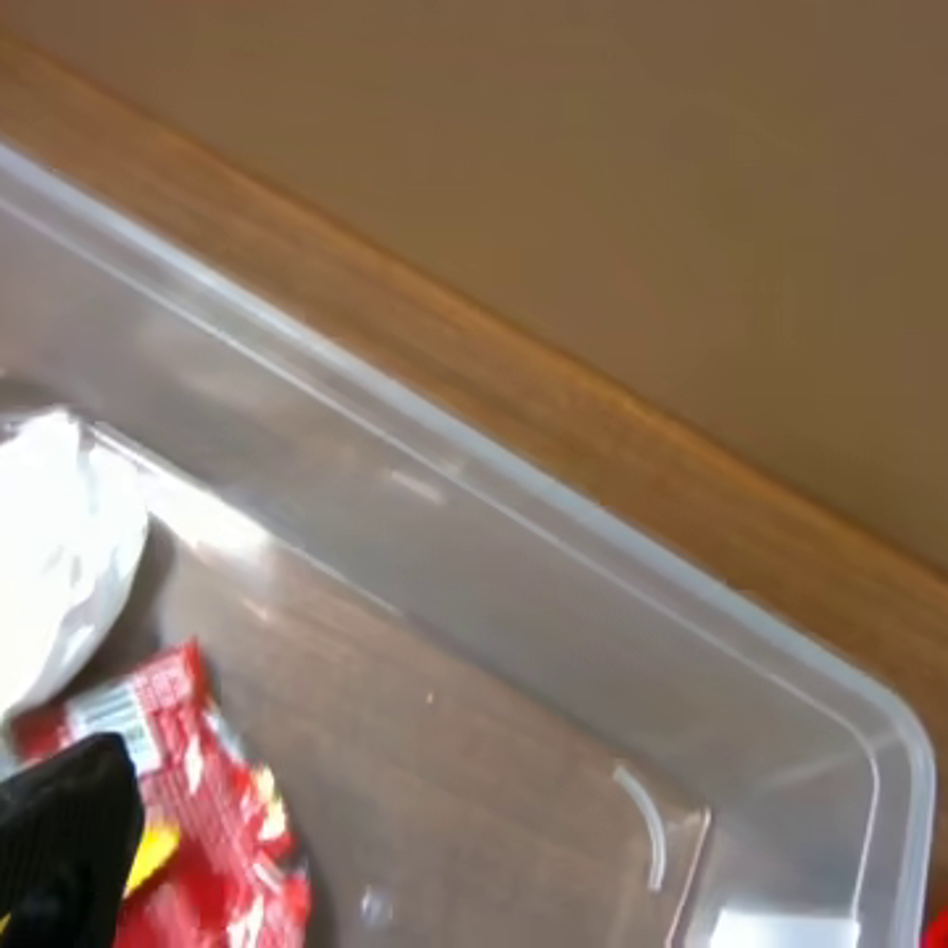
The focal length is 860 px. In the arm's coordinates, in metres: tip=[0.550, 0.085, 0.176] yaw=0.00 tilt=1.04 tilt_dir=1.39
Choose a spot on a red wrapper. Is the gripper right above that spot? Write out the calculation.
Red wrapper: pixel (227, 896)
Where the gripper would land: (362, 913)
Offset right in the image ≈ -0.036 m
Offset up in the image ≈ 0.000 m
Image right, in the arm's axes = (cos(yaw), sin(yaw)) = (cos(0.00), sin(0.00)) = (1.000, 0.000)
Image up, in the arm's axes = (-sin(yaw), cos(yaw)) = (0.000, 1.000)
Move = offset right × image right + offset up × image up = -0.036 × (1.000, 0.000) + 0.000 × (0.000, 1.000) = (-0.036, 0.000) m
New position = tip + move = (0.550, 0.085) + (-0.036, 0.000) = (0.514, 0.085) m
Length of the move = √((-0.036)² + 0.000²) = 0.036 m
Lined up (within 0.02 m)? 0.036 ≥ 0.02, so no
